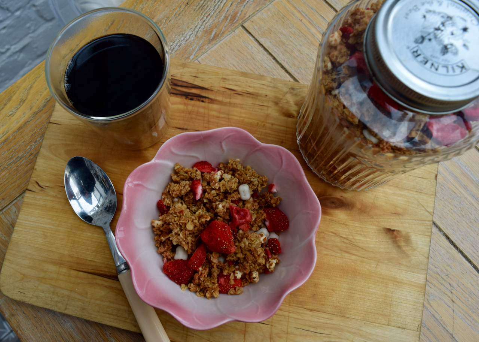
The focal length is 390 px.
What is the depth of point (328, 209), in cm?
31.5
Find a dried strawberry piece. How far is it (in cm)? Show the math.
Pixel: (447, 129)
Edges: (426, 123), (467, 134)
Size in pixels = √((467 - 426)² + (134 - 123)²) = 42 px
True size ≈ 2.6 cm
Depth = focal length · true size / size in pixels = 390 · 2.6 / 42 = 24.1 cm
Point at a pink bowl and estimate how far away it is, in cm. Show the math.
Pixel: (148, 210)
Edges: (121, 249), (319, 205)
Size in pixels = √((319 - 121)² + (249 - 205)²) = 203 px
True size ≈ 15.0 cm
Depth = focal length · true size / size in pixels = 390 · 15.0 / 203 = 28.8 cm
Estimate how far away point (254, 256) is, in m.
0.281
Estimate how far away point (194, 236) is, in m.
0.287
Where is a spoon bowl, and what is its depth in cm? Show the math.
Pixel: (90, 191)
Edges: (73, 157), (106, 224)
Size in pixels = √((106 - 73)² + (224 - 157)²) = 75 px
True size ≈ 6.0 cm
Depth = focal length · true size / size in pixels = 390 · 6.0 / 75 = 31.2 cm
